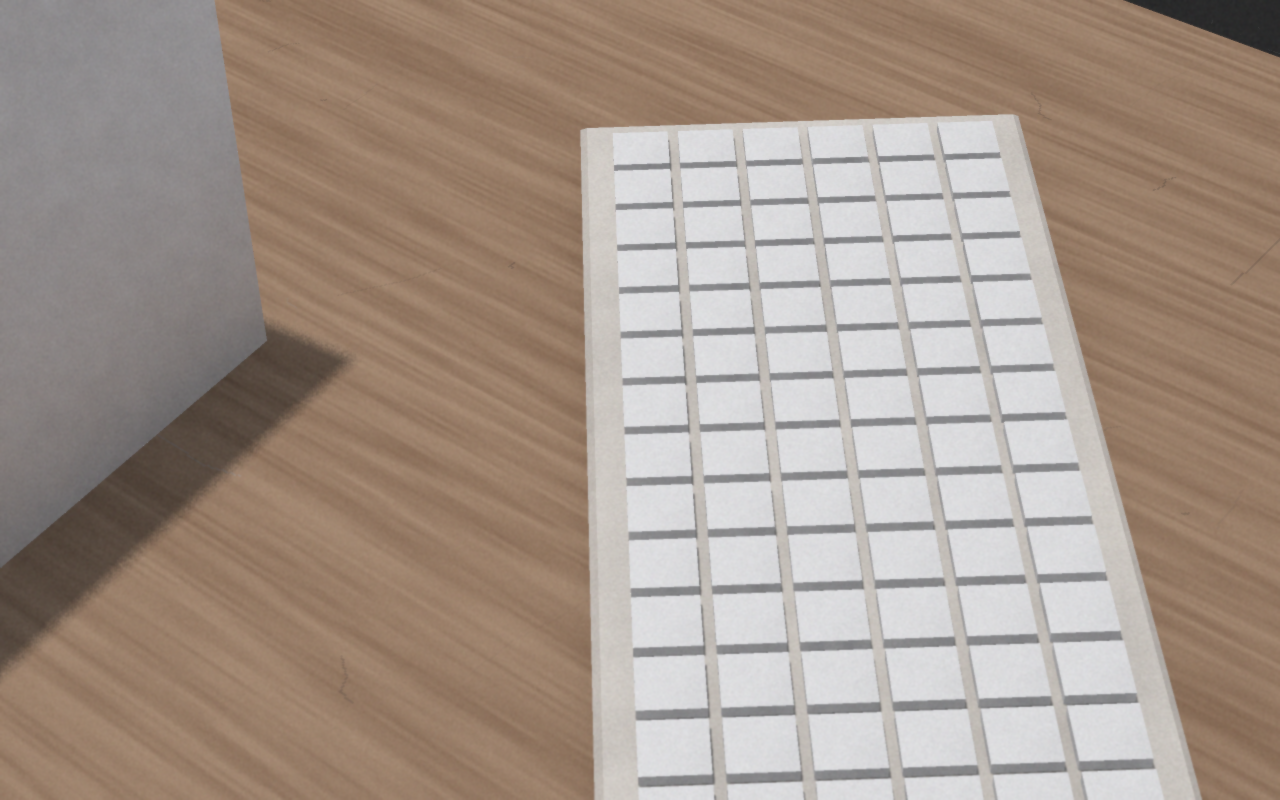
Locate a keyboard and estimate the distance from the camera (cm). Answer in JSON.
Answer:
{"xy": [852, 478], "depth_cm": 58.9}

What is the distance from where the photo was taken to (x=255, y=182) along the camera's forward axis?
0.713 meters

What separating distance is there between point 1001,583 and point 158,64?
0.236 metres

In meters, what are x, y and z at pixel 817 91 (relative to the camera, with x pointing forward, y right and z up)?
(0.745, 0.055, 0.096)

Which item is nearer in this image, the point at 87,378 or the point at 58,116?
the point at 58,116

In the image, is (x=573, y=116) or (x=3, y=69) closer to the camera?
(x=3, y=69)

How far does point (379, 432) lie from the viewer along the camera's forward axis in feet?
2.056

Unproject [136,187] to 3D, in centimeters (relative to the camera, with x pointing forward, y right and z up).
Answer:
(58.5, -12.3, 5.2)

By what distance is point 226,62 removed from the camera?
0.764 meters

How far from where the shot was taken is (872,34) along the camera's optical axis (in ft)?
2.524

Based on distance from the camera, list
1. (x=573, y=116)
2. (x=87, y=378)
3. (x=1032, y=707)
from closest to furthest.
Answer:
1. (x=1032, y=707)
2. (x=87, y=378)
3. (x=573, y=116)

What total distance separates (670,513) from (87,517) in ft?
0.489

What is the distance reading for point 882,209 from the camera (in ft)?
2.210

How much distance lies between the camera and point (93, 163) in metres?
0.568

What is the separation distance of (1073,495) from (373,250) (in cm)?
22.1

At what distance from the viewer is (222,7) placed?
0.789 meters

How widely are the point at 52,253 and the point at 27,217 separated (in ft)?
0.047

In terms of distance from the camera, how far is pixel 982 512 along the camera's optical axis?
57.5cm
